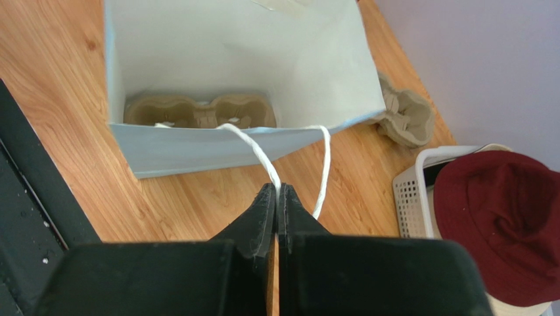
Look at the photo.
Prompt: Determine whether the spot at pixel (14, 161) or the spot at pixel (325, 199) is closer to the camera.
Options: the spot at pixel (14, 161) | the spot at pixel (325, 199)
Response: the spot at pixel (14, 161)

